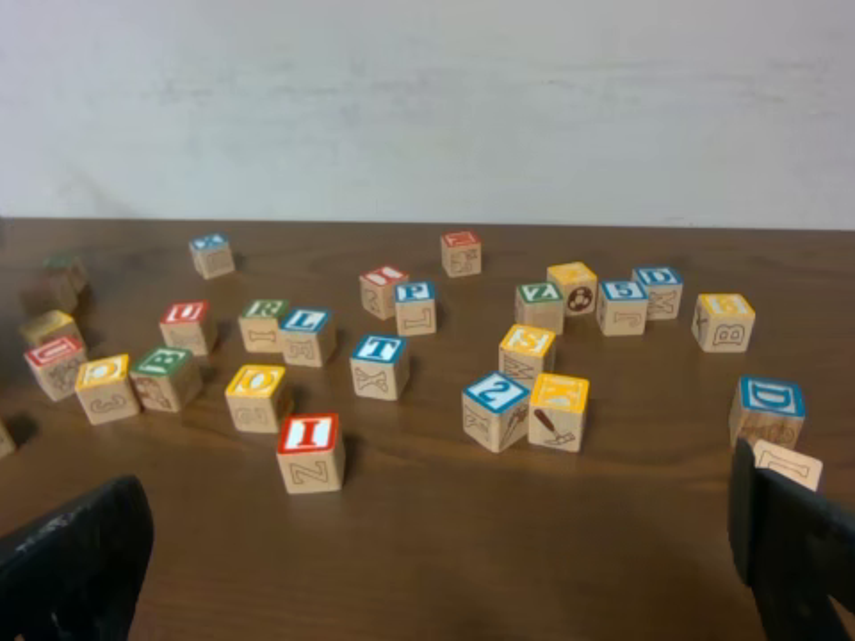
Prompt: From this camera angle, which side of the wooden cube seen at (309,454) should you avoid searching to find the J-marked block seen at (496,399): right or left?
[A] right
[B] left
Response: B

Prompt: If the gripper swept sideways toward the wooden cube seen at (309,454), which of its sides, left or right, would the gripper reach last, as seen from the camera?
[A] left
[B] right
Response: A

